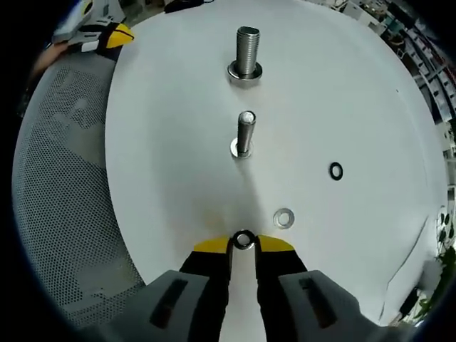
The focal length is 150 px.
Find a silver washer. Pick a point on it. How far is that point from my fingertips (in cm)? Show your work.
Where the fingertips would meet: pixel (250, 231), depth ≈ 12.8 cm
Silver washer: pixel (283, 216), depth ≈ 12.6 cm
Forward = object depth − fingertip depth = 12.6 − 12.8 = -0.2 cm
Right of the fingertips ≈ 3.0 cm
Down from the fingertips ≈ -1.3 cm
Distance = √(forward² + right² + down²) = √((-0.2)² + 3.0² + (-1.3)²) = 3.3 cm
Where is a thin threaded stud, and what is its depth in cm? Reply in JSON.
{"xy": [245, 134], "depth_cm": 9.0}
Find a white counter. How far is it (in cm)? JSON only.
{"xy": [178, 142], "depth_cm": 13.6}
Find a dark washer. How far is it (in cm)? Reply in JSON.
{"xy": [244, 240], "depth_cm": 12.3}
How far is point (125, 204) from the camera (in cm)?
12.5
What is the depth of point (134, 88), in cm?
14.8
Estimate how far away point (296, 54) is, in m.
0.160
